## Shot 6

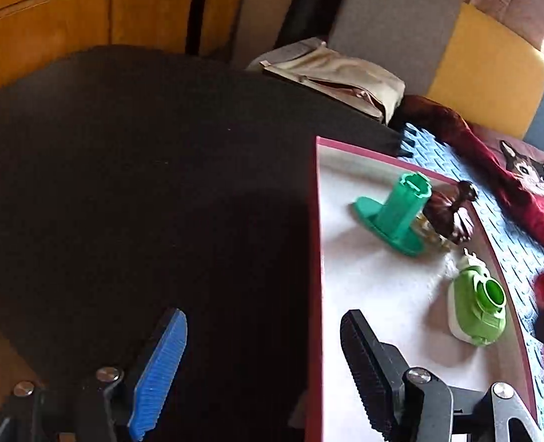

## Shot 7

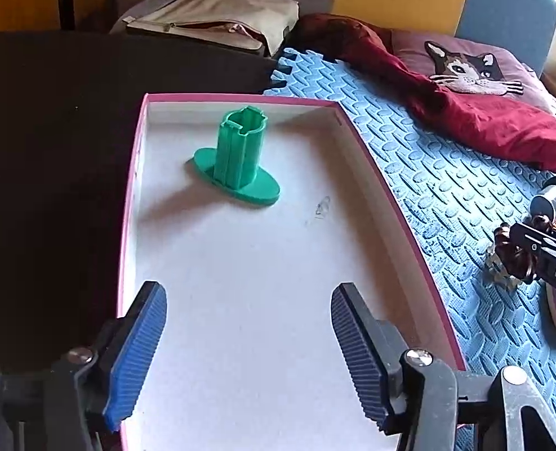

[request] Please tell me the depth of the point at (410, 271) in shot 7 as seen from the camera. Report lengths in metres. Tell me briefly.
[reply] Approximately 0.230 metres.
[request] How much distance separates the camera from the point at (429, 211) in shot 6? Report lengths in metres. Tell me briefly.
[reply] The depth is 0.255 metres.
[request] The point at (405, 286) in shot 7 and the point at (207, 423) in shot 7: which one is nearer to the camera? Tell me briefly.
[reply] The point at (207, 423) in shot 7, by the look of it.
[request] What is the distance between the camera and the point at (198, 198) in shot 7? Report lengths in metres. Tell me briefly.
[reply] Looks like 0.249 metres.
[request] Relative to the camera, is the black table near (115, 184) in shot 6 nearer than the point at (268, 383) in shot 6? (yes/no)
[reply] no
